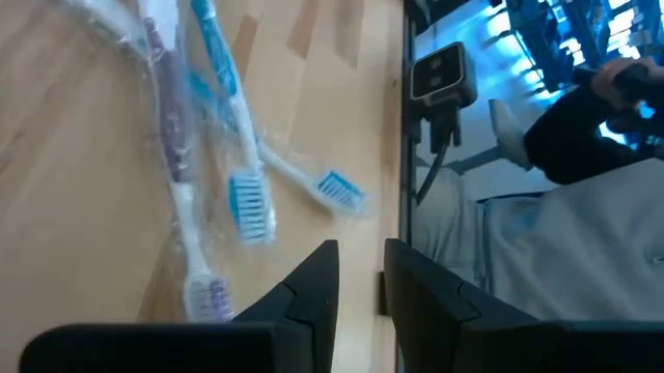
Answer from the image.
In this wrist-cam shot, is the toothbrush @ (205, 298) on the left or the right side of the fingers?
Left
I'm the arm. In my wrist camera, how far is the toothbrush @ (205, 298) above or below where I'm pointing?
0.023 metres down
